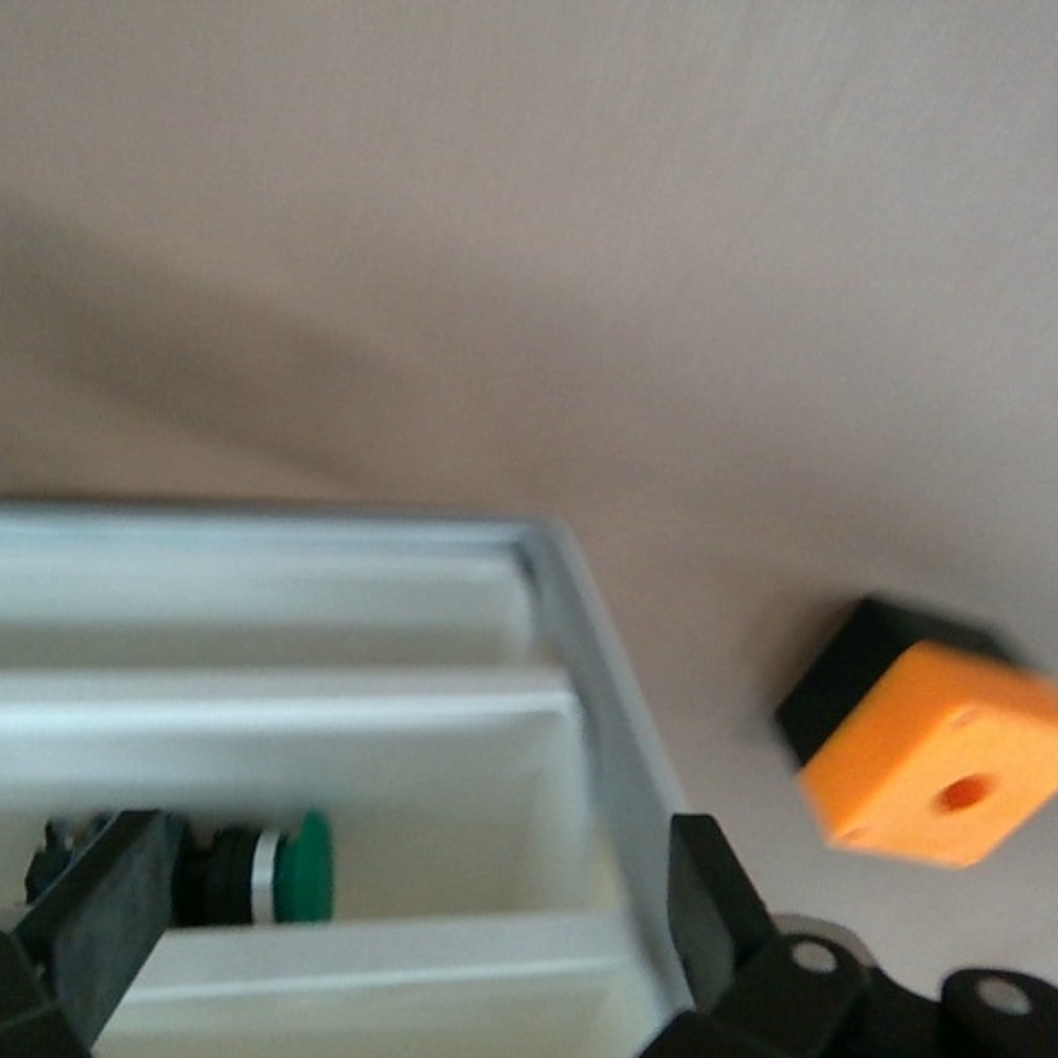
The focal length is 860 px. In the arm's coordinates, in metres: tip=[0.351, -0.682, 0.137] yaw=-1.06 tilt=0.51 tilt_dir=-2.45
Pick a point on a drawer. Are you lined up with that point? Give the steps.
Drawer: at (422, 970)
Spot straight below the gripper: (392, 481)
Error right in the image ≈ -0.001 m
Error up in the image ≈ -0.021 m
Image right, in the arm's axes = (cos(yaw), sin(yaw)) = (cos(-1.06), sin(-1.06)) = (0.489, -0.872)
Image up, in the arm's axes = (-sin(yaw), cos(yaw)) = (0.872, 0.489)
Move = error right × image right + error up × image up = -0.001 × (0.489, -0.872) + (-0.021) × (0.872, 0.489) = (-0.019, -0.009) m
Target = tip + move = (0.351, -0.682) + (-0.019, -0.009) = (0.332, -0.691) m
Distance to move = √((-0.019)² + (-0.009)²) = 0.021 m
Lined up (within 0.02 m)? 0.021 ≥ 0.02, so no
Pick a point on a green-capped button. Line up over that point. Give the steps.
Green-capped button: at (256, 865)
Spot straight below the gripper: (392, 481)
Error right in the image ≈ -0.043 m
Error up in the image ≈ -0.053 m
Image right, in the arm's axes = (cos(yaw), sin(yaw)) = (cos(-1.06), sin(-1.06)) = (0.489, -0.872)
Image up, in the arm's axes = (-sin(yaw), cos(yaw)) = (0.872, 0.489)
Move = error right × image right + error up × image up = -0.043 × (0.489, -0.872) + (-0.053) × (0.872, 0.489) = (-0.067, 0.012) m
Target = tip + move = (0.351, -0.682) + (-0.067, 0.012) = (0.284, -0.670) m
Distance to move = √((-0.067)² + 0.012²) = 0.068 m
Lined up before moving (within 0.02 m)? 0.068 ≥ 0.02, so no
